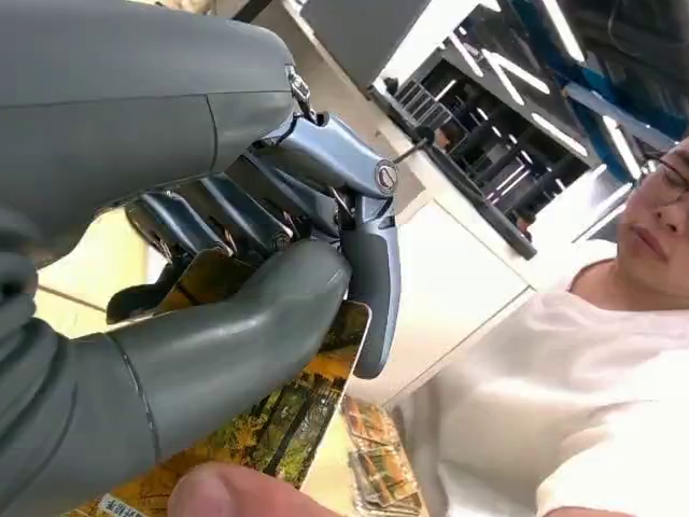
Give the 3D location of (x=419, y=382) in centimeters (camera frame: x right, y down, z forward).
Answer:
(8.7, 14.4, 53.1)

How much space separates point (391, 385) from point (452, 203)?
235mm

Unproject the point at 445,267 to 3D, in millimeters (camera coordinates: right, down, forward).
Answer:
(95, 9, 431)

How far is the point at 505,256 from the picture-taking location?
44.0 centimetres

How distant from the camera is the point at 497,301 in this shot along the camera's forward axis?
0.478m

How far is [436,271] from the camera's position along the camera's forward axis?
43.2 centimetres

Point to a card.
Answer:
[273, 431]

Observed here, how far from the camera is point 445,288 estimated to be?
0.447m

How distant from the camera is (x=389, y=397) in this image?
0.536 metres

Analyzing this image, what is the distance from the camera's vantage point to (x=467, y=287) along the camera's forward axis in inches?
17.91

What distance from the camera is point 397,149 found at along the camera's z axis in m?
0.448

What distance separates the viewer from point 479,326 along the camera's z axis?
496 mm
